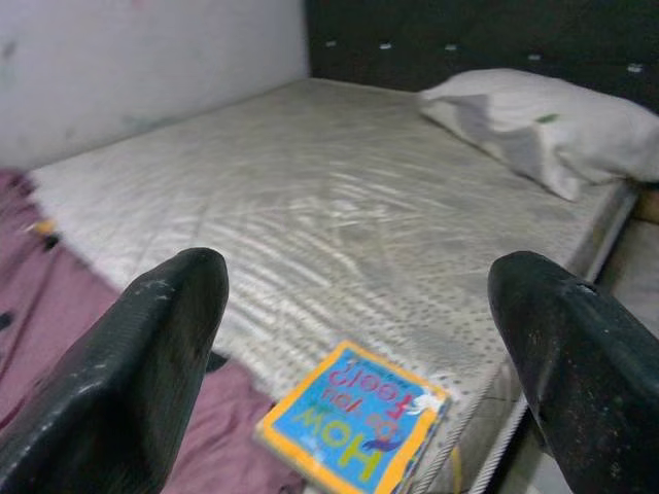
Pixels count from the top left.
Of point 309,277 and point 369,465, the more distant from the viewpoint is point 309,277.
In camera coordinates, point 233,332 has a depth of sixty-one centimetres.
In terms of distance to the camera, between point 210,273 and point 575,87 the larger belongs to point 575,87.
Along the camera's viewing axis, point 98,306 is sixty-five centimetres out.
